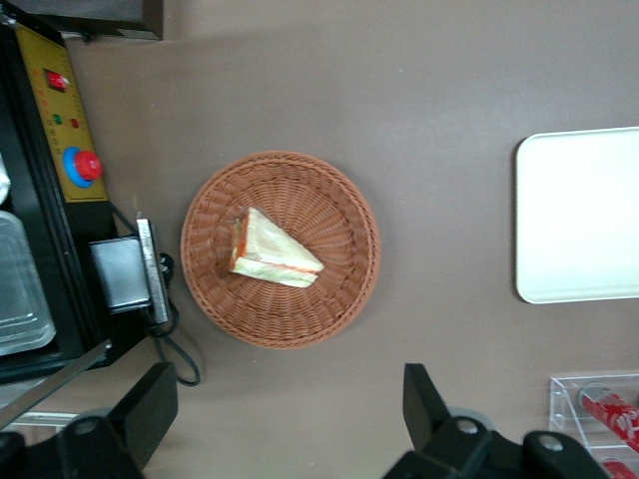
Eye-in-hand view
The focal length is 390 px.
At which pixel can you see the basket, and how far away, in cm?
x=334, y=205, 59.0 centimetres
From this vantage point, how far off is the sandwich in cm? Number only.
51.1
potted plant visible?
no
